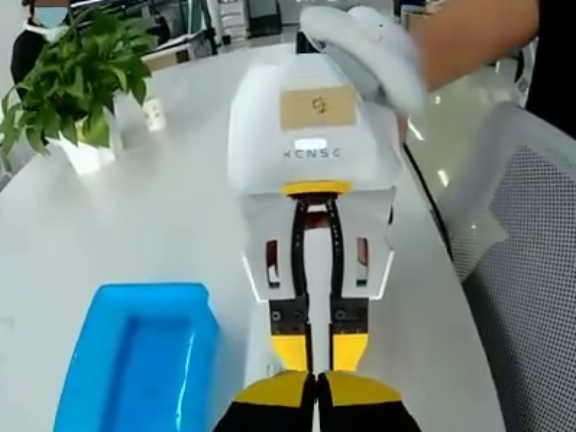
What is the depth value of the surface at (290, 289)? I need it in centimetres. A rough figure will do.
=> 17 centimetres.
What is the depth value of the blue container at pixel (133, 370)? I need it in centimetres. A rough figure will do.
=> 23 centimetres.
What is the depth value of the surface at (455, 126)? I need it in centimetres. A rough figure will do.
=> 217 centimetres.
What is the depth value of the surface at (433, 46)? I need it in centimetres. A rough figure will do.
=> 19 centimetres.
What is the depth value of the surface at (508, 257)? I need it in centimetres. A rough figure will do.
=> 24 centimetres.
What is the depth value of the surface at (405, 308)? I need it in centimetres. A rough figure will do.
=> 25 centimetres.
